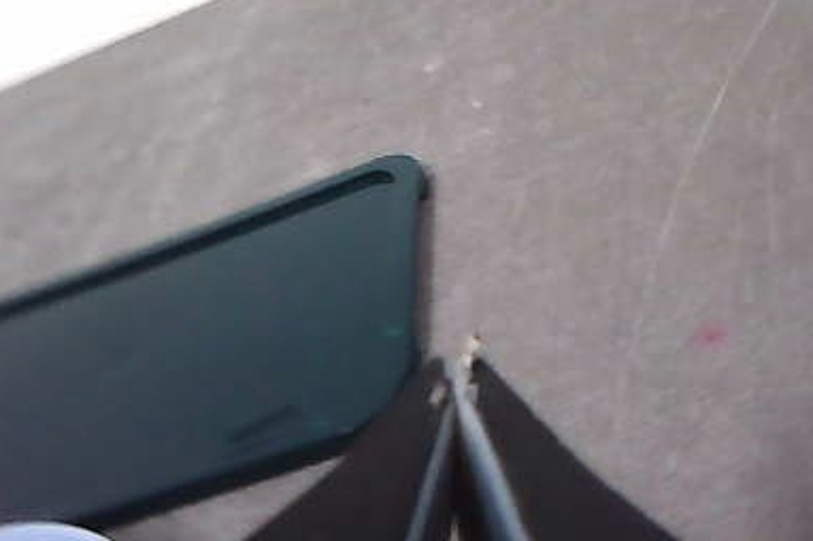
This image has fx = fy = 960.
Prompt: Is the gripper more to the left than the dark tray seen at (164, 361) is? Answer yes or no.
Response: no

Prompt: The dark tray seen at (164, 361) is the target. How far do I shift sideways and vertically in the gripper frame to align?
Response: left by 12 cm; down by 13 cm

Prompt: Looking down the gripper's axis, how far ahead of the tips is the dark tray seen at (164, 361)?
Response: ~23 cm

